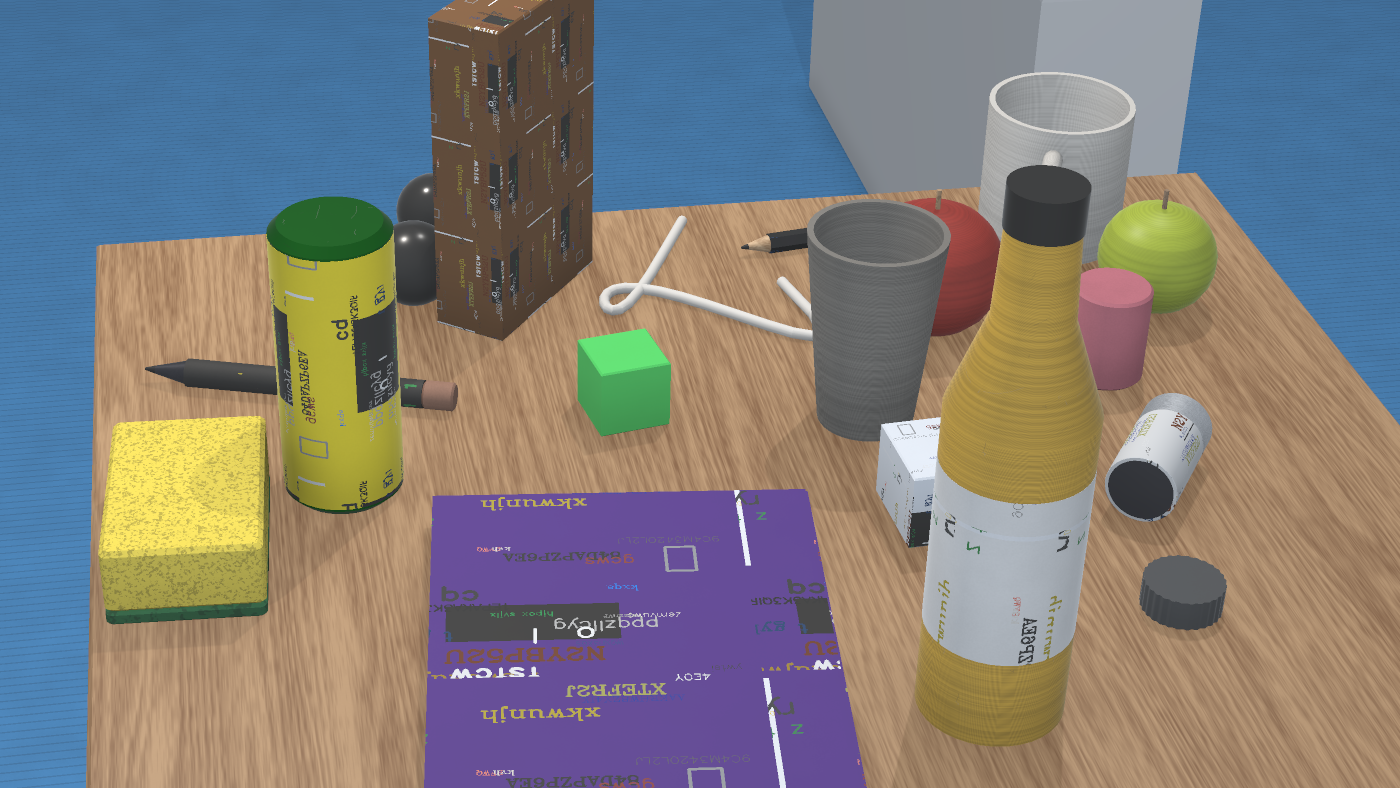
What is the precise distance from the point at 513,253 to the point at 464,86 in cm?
9.2

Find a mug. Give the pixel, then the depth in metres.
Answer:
(1068, 150), 1.261 metres

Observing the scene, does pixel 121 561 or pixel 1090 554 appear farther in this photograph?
pixel 1090 554

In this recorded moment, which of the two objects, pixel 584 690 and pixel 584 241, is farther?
pixel 584 241

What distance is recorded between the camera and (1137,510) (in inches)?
43.10

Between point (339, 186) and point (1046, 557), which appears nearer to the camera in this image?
point (1046, 557)

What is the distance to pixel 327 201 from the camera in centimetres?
104.7

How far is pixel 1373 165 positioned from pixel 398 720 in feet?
7.597

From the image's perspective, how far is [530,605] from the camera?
1.010 m

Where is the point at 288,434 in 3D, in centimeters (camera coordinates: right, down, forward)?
(-17.9, 1.8, 106.8)

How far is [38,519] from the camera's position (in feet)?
7.592

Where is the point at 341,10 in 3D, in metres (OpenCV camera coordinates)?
(-0.488, -0.522, 3.351)

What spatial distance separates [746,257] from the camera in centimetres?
129.5

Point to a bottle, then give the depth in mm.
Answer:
(1014,484), 897 mm

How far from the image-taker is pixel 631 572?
3.383 ft

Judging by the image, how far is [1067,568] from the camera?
0.926 m

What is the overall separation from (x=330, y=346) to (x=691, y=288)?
0.912 feet

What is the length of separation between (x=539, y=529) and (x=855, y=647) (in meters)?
0.147

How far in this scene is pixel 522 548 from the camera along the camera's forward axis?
1044mm
